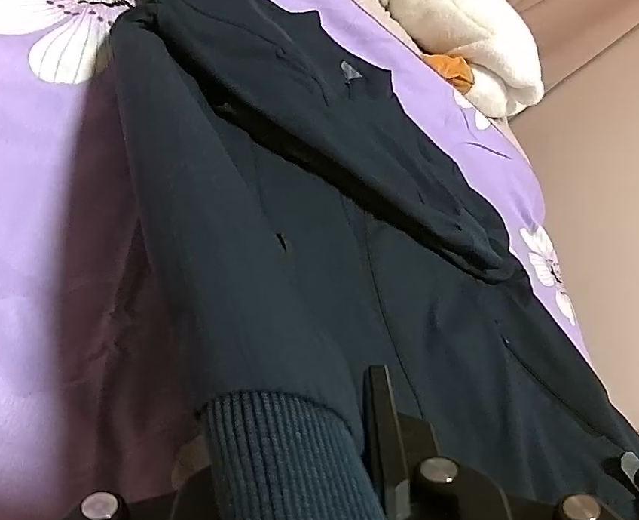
Say which is more distant from the camera: the surface at [446, 48] or the surface at [564, 323].
a: the surface at [564, 323]
b: the surface at [446, 48]
b: the surface at [446, 48]
Camera-to-surface at [405, 106] range?
a: 136.3 cm
b: 72.9 cm
b: 72.9 cm
Compute the depth of the surface at [577, 137] in camera coordinates.
a: 140.7 cm
b: 99.7 cm
c: 198.4 cm
d: 279.9 cm
a: 140.7 cm
Between the surface at [90, 100] and the surface at [399, 244], which is at greater depth?
a: the surface at [399, 244]
b: the surface at [90, 100]
a: the surface at [399, 244]
Is the camera more than 24 cm away from the surface at [346, 128]?
a: No
b: Yes
b: Yes
Please estimate how far the surface at [446, 48] lies from the surface at [405, 106].
a: 15.3 cm
b: 58.8 cm
c: 23.9 cm
d: 37.5 cm
c: 23.9 cm
I'd like to know the distance between the surface at [346, 128] and the surface at [399, 244].
a: 6.8 cm
b: 2.4 cm
c: 11.5 cm
d: 4.1 cm
c: 11.5 cm
